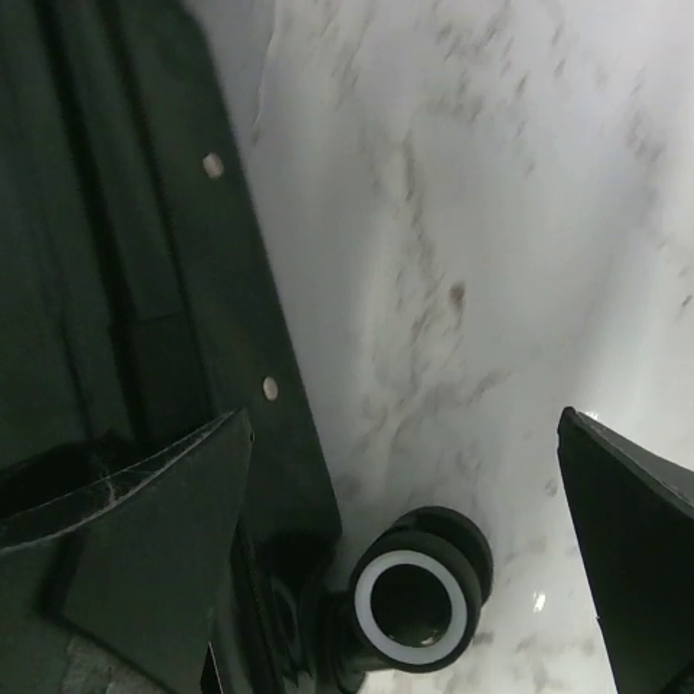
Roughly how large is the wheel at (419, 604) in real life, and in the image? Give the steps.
Actual size ≈ 5.3 cm
Edges: (367, 552), (464, 649)
Size in pixels = √((464 − 367)² + (649 − 552)²) = 137 px
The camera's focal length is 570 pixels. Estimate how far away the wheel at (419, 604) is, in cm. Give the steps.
Distance = focal length × actual size ÷ size in pixels = 570 × 5.3 ÷ 137 = 22.1 cm
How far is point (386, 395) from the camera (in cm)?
26.7
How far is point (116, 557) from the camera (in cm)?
8.3
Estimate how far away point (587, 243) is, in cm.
23.7
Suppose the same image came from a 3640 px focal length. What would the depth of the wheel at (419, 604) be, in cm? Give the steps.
Distance = focal length × actual size ÷ size in pixels = 3640 × 5.3 ÷ 137 = 140.8 cm
